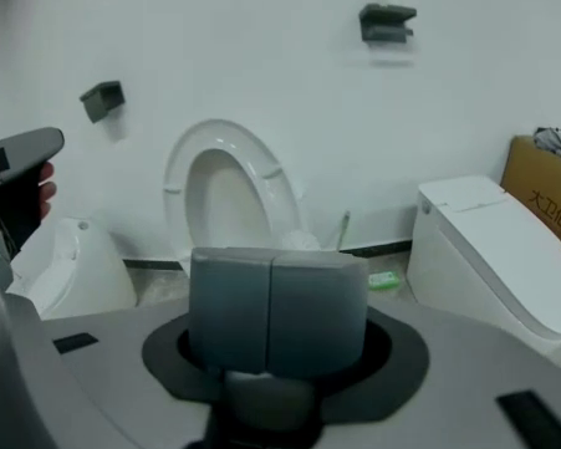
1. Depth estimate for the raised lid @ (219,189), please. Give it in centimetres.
Its depth is about 46.1cm.
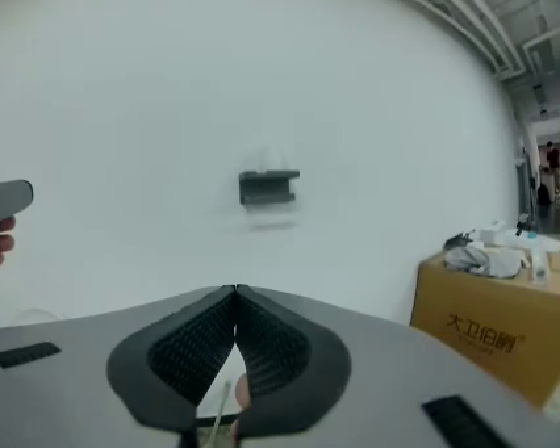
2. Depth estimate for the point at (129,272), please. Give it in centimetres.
Its depth is about 50.3cm.
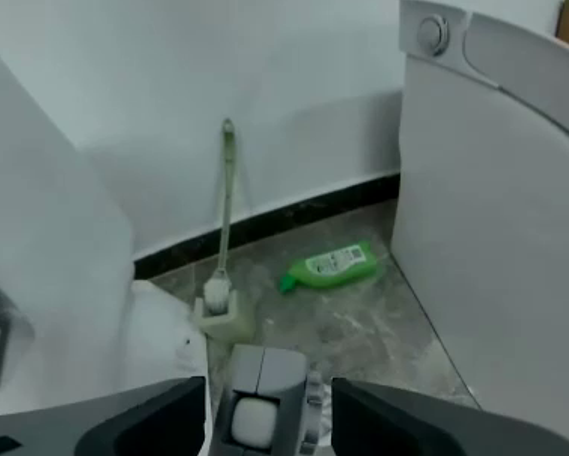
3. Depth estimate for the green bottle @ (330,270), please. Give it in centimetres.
Its depth is about 49.3cm.
